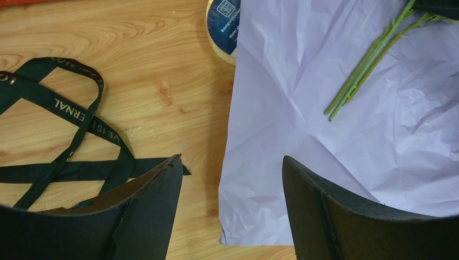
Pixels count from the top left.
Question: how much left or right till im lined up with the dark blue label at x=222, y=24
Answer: left: 14 millimeters

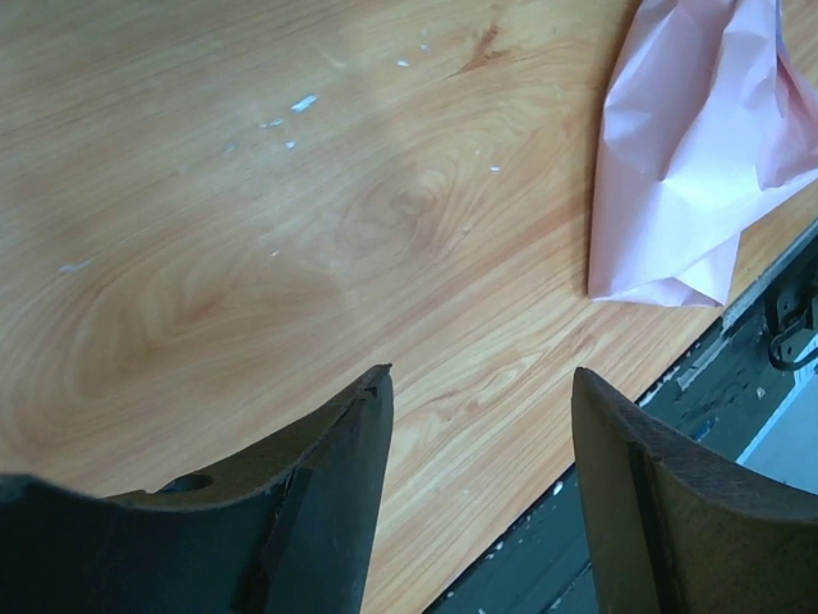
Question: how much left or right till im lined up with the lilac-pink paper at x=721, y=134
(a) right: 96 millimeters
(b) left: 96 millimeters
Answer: a

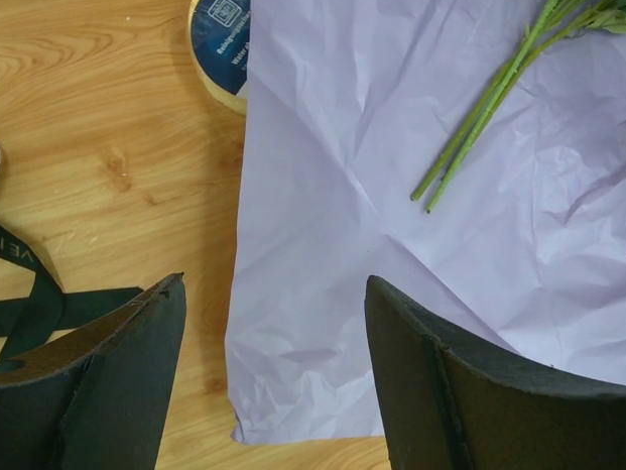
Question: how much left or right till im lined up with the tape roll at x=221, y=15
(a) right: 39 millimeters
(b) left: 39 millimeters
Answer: b

